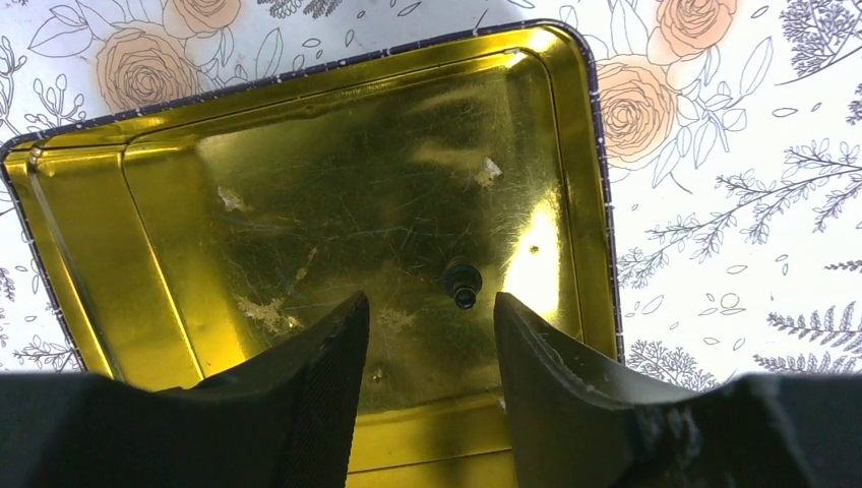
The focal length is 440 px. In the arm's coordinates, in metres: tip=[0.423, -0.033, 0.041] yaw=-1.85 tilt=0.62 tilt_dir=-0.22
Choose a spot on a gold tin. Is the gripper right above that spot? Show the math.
Gold tin: at (305, 183)
Where the gripper would land: (436, 274)
Gap right in the picture: about -0.051 m
Gap up in the picture: about 0.037 m
Picture right, in the arm's axes = (cos(yaw), sin(yaw)) = (cos(-1.85), sin(-1.85)) = (-0.276, -0.961)
Picture up, in the arm's axes = (-sin(yaw), cos(yaw)) = (0.961, -0.276)
Move = gap right * picture right + gap up * picture up = -0.051 * (-0.276, -0.961) + 0.037 * (0.961, -0.276) = (0.050, 0.039) m
Goal = tip + move = (0.423, -0.033) + (0.050, 0.039) = (0.473, 0.006) m
Distance to move = sqrt(0.050^2 + 0.039^2) = 0.063 m
Lined up (within 0.02 m)? 0.063 >= 0.02, so no
